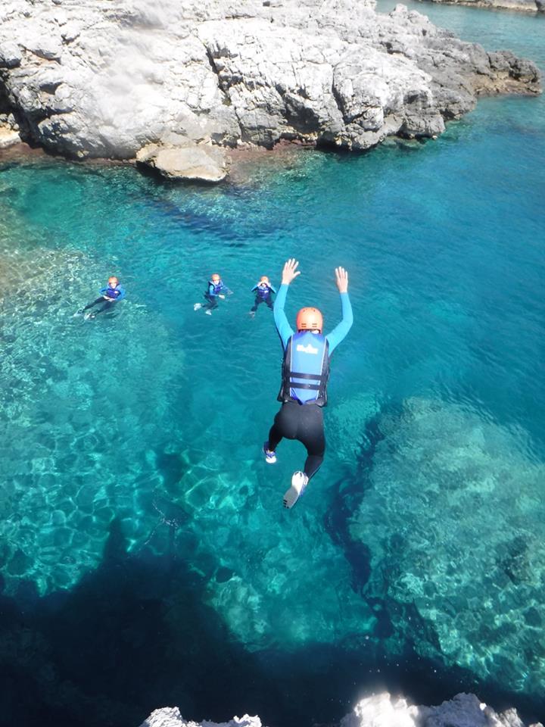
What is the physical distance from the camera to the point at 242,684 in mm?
7777

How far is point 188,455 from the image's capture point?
436 inches

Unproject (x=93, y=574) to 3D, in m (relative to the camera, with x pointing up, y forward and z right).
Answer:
(-3.91, 9.00, -3.32)

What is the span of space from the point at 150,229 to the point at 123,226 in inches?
42.4

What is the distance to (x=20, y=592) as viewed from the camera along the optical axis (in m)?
8.70

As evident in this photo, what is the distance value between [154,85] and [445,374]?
1919cm

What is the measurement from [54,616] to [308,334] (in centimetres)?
667

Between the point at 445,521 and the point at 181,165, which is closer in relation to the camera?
the point at 445,521

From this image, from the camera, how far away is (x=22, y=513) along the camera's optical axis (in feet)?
32.3

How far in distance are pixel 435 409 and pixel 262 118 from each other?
17838mm

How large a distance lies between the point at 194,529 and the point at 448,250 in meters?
14.1

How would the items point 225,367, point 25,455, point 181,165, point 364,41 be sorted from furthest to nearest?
point 364,41 → point 181,165 → point 225,367 → point 25,455

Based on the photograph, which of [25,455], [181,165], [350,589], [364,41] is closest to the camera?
[350,589]

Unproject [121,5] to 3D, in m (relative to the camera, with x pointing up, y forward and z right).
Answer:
(16.06, 21.80, -6.78)

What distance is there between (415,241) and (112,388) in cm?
1273

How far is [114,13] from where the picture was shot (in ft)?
71.3

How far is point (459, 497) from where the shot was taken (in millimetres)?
10516

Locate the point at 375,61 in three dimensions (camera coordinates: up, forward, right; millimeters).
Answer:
(15396, 24781, 5274)

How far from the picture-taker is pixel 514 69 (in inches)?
1384

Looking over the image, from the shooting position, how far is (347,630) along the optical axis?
27.9 feet

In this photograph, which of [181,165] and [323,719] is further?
[181,165]

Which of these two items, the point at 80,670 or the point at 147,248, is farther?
the point at 147,248

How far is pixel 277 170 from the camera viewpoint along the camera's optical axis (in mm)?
22797
